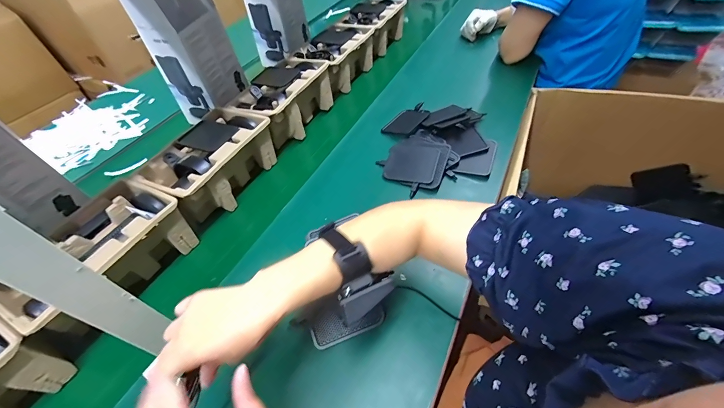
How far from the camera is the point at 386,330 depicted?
0.446m

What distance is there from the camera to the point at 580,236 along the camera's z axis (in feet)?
0.687

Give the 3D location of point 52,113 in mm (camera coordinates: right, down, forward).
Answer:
(-1485, -435, 1466)

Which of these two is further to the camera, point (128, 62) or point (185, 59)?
point (128, 62)

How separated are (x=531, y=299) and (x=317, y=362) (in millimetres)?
301

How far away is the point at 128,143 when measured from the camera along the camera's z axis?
2.564ft

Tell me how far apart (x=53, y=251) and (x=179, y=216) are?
24.8 cm

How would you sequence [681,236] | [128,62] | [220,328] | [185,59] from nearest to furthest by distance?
[681,236] < [220,328] < [185,59] < [128,62]

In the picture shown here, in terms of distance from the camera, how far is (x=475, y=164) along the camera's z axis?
1.906 feet

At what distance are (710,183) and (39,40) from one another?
2431 mm

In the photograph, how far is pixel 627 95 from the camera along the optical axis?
2.045ft

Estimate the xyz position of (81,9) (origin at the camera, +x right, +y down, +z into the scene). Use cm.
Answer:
(-113.5, -78.4, 123.5)

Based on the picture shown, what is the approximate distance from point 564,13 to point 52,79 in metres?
2.091

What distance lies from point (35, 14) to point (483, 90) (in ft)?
6.073

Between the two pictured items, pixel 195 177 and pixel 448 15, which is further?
pixel 448 15

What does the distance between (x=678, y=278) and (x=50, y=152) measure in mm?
1134

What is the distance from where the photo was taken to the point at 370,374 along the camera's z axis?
418 mm

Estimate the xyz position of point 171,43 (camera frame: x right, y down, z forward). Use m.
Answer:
(-0.402, -0.337, 0.644)

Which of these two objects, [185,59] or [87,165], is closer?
[185,59]

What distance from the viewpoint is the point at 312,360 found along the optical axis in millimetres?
418

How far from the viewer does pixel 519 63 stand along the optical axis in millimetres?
853

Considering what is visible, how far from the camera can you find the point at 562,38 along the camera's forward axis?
0.769 meters

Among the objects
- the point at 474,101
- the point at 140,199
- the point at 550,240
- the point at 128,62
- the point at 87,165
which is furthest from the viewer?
the point at 128,62
